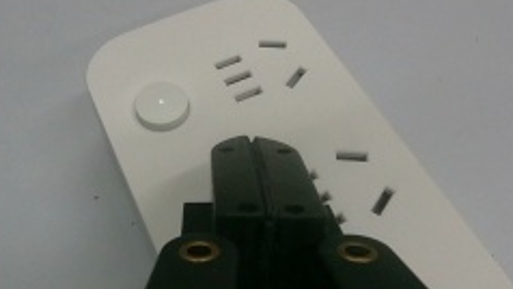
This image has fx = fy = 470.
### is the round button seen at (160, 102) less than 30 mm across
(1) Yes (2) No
1

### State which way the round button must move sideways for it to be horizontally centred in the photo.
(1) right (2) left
1

